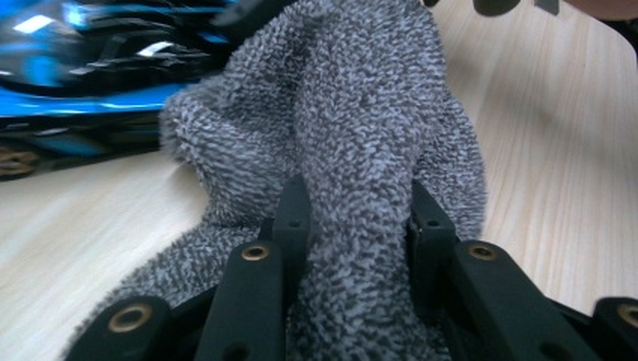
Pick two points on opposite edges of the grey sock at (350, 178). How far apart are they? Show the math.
Real size ≈ 9.8 cm
Endpoints: (161, 136), (483, 209)
Size in pixels = sqrt((483 - 161)^2 + (209 - 136)^2) = 330 px
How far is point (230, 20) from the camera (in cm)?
9.6
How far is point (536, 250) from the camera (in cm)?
15.1
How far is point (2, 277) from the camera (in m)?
0.095
